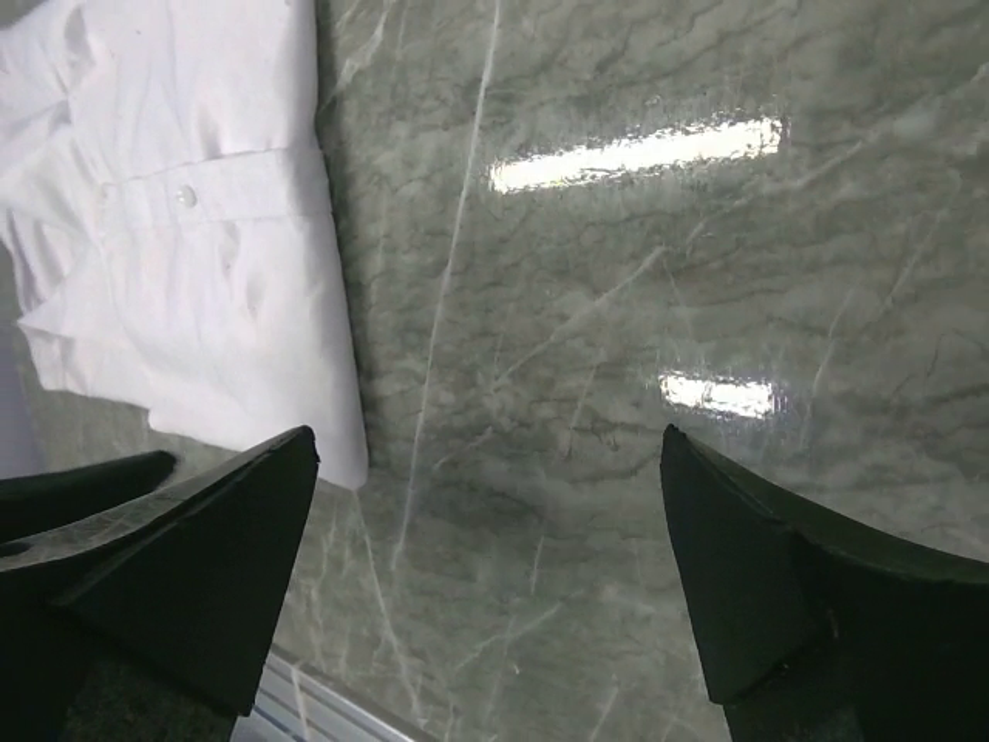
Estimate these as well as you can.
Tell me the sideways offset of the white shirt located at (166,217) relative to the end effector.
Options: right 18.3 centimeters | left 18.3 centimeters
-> left 18.3 centimeters
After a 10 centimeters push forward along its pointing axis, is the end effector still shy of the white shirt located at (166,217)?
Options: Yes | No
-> Yes
